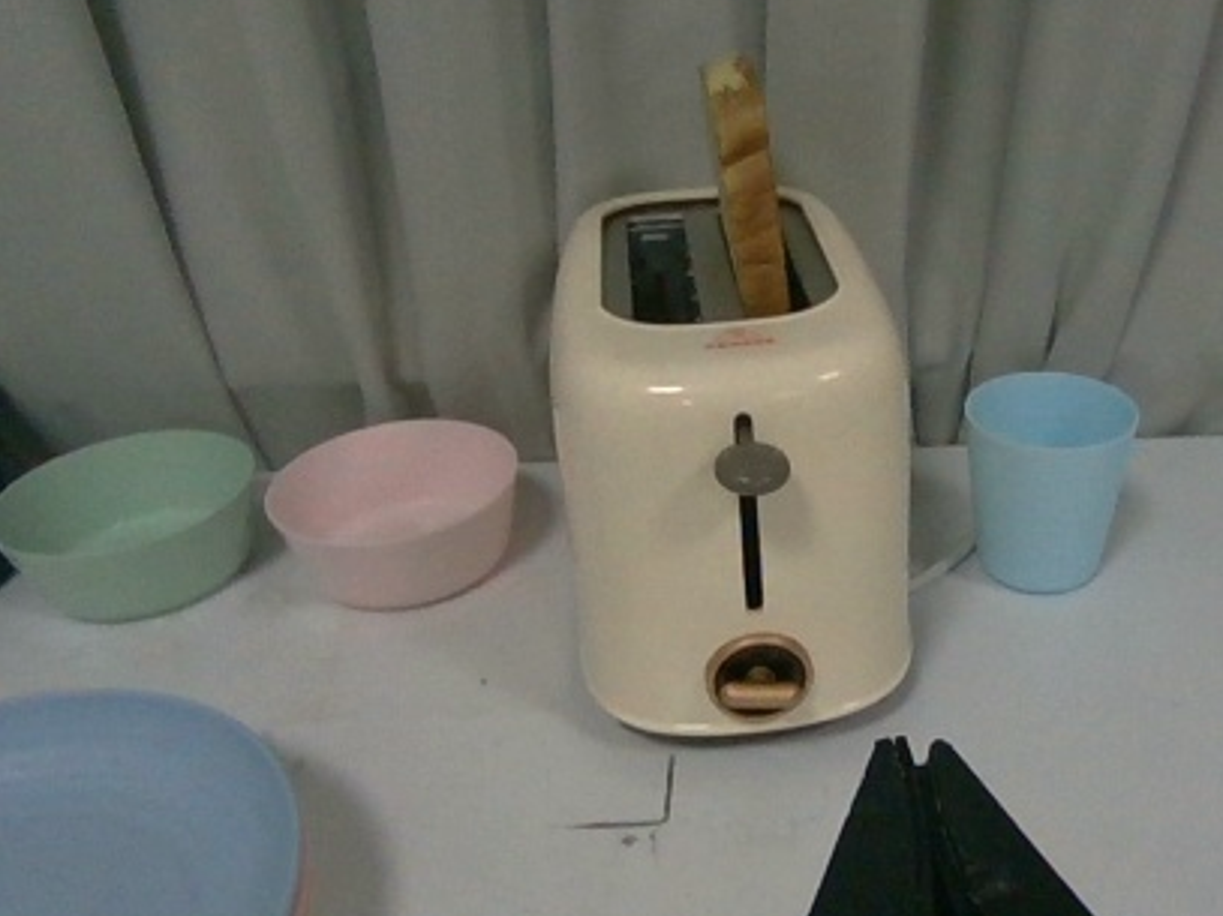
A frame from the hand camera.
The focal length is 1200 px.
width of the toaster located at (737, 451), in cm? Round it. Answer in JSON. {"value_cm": 12}
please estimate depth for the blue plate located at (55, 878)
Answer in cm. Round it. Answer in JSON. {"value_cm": 41}
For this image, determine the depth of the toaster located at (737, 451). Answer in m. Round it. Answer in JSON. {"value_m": 0.39}
